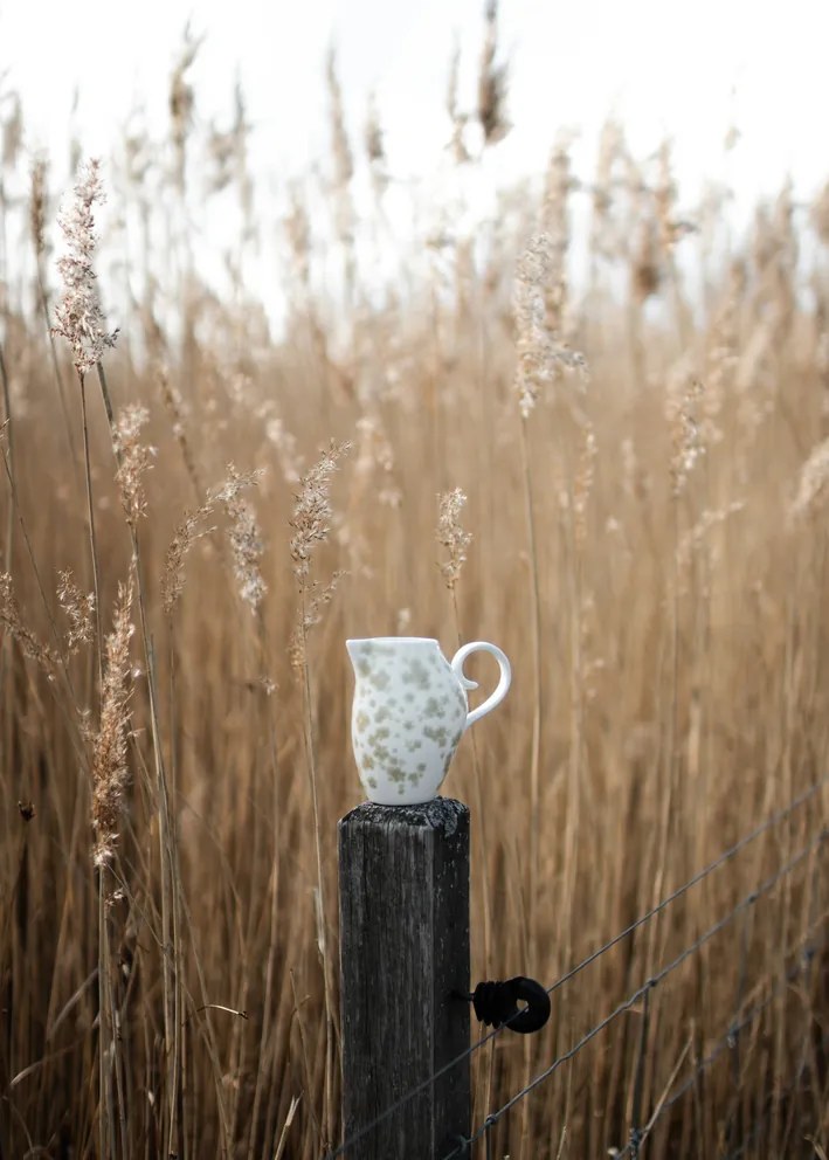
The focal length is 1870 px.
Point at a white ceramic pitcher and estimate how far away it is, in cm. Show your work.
Location: (412, 713)
Endpoints: (382, 805), (435, 641)
Size in the image = sqrt((435 - 382)^2 + (805 - 641)^2) = 172 px
Physical size ≈ 11.7 cm
Depth = focal length * physical size / size in the image = 1870 * 11.7 / 172 = 127.2 cm
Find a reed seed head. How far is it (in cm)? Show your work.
Location: (111, 733)
Endpoints: (102, 864), (130, 581)
Size in the image = sqrt((130 - 102)^2 + (864 - 581)^2) = 284 px
Physical size ≈ 18.7 cm
Depth = focal length * physical size / size in the image = 1870 * 18.7 / 284 = 123.1 cm
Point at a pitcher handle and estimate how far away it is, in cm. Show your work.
Location: (475, 684)
Endpoints: (478, 641), (486, 712)
Size in the image = sqrt((486 - 478)^2 + (712 - 641)^2) = 71 px
Physical size ≈ 5.3 cm
Depth = focal length * physical size / size in the image = 1870 * 5.3 / 71 = 139.6 cm
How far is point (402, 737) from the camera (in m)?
1.263
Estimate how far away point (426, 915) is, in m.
1.223
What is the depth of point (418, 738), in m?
1.265
